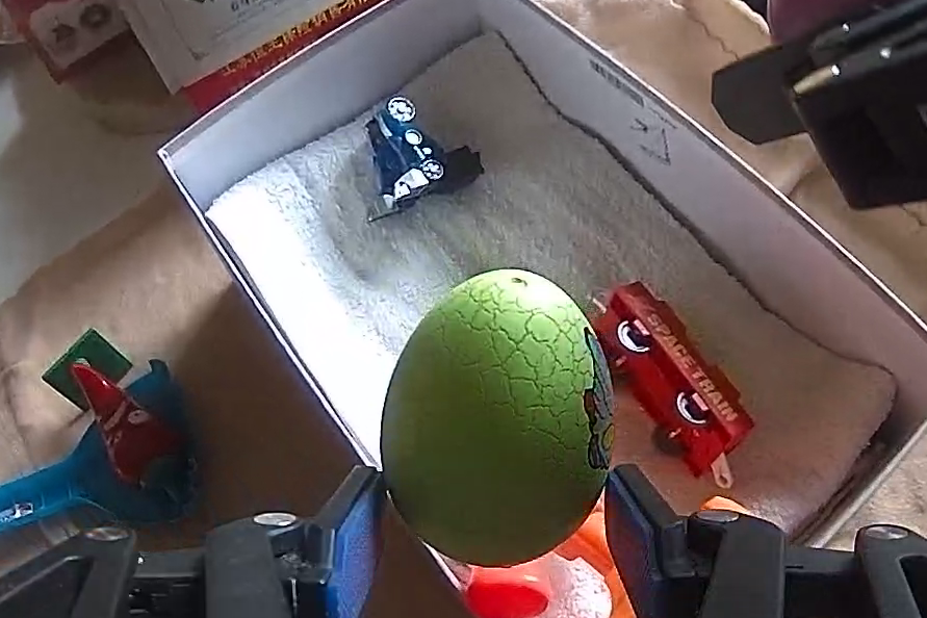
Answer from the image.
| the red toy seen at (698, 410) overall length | 86 mm. |
